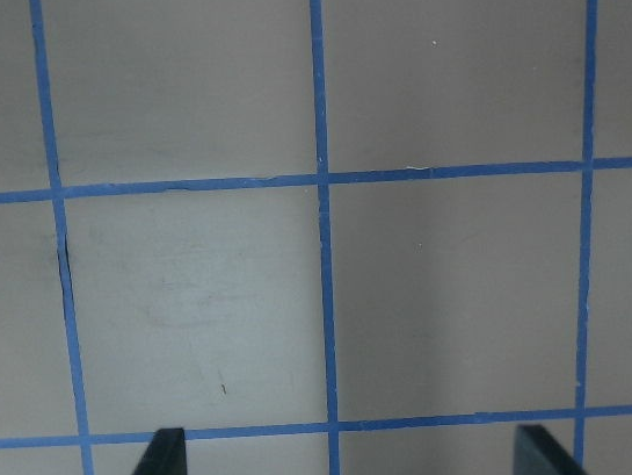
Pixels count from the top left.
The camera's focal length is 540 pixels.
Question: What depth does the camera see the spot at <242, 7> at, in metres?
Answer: Approx. 0.46 m.

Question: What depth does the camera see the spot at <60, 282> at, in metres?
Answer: Approx. 0.49 m.

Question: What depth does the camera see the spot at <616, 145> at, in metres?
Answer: Approx. 0.49 m.

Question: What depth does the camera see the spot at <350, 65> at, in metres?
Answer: Approx. 0.47 m.

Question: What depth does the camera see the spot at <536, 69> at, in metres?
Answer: Approx. 0.48 m.

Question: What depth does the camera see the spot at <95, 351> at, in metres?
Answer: Approx. 0.50 m.

